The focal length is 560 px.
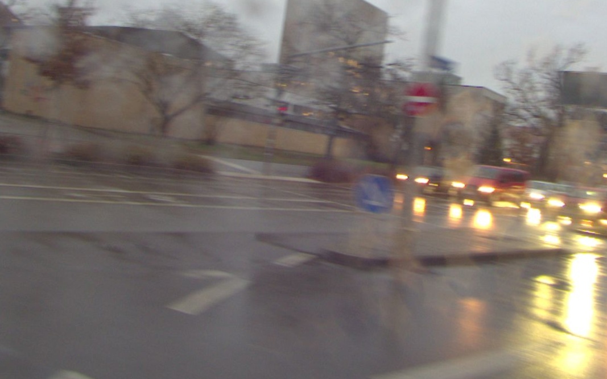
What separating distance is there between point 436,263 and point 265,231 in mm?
3021

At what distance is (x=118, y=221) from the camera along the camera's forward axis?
904 centimetres

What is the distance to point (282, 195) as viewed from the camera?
8808mm

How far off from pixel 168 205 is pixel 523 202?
2226 centimetres

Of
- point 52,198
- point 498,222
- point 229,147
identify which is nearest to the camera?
point 52,198

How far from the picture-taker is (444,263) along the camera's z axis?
357 inches

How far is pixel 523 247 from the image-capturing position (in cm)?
1152

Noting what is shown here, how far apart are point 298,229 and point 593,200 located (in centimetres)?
1874

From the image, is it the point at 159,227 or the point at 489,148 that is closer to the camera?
the point at 159,227

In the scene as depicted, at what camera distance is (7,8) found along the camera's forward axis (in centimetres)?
4532

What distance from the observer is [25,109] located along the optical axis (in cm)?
3847

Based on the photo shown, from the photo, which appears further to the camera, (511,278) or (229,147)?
(229,147)

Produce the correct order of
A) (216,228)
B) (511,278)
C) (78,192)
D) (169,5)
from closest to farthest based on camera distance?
(511,278) → (216,228) → (78,192) → (169,5)

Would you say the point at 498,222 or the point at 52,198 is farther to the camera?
the point at 498,222

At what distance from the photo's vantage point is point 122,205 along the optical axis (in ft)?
35.4

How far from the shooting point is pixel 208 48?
2915 centimetres

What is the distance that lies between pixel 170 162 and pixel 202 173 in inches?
49.6

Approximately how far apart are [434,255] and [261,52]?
20.9 m

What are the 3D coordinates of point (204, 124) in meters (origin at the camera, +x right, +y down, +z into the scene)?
(-7.89, -5.04, 44.60)

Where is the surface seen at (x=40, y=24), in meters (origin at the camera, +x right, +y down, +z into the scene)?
(-8.29, -5.03, 17.54)

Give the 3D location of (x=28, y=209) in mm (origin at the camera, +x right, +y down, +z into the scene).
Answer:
(-4326, 300, 8942)

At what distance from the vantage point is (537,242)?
45.2 feet

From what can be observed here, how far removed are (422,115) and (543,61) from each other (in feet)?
235
